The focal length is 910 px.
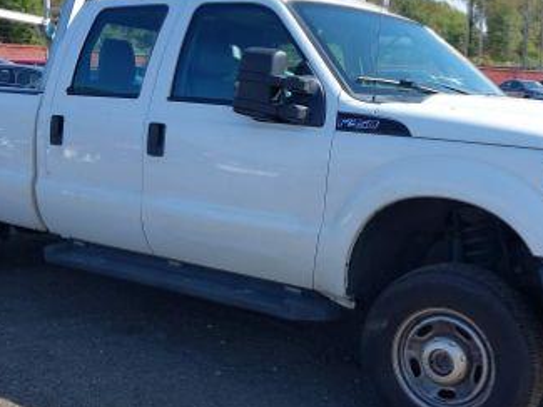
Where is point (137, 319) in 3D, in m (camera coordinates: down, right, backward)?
(0.77, -0.88, -6.12)

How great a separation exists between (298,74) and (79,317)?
97.3 inches

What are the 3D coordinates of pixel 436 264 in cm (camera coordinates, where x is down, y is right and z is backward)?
(30, 81, -441)

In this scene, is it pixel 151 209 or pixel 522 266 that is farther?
pixel 151 209

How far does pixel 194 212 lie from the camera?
5087 mm

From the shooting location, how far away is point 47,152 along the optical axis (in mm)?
5975

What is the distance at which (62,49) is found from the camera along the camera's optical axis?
237 inches

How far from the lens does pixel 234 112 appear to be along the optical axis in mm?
4826

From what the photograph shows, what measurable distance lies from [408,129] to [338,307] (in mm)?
1129

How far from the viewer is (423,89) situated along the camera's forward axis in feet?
15.6

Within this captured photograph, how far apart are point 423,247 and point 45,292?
3.21 meters

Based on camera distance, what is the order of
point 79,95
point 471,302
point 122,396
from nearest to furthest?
point 471,302 → point 122,396 → point 79,95

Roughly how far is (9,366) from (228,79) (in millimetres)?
2031

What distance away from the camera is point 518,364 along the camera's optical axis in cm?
386

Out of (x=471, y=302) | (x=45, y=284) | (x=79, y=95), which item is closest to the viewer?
(x=471, y=302)

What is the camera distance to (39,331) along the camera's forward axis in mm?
5865

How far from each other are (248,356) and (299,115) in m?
1.67

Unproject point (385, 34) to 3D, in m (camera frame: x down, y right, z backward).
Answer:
(-0.97, 0.65, -5.22)

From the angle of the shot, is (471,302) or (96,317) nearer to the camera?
(471,302)

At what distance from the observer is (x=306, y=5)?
5065mm

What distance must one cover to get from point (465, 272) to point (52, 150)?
3022 millimetres

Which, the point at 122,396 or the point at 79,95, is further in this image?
the point at 79,95

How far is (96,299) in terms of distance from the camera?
6593 mm
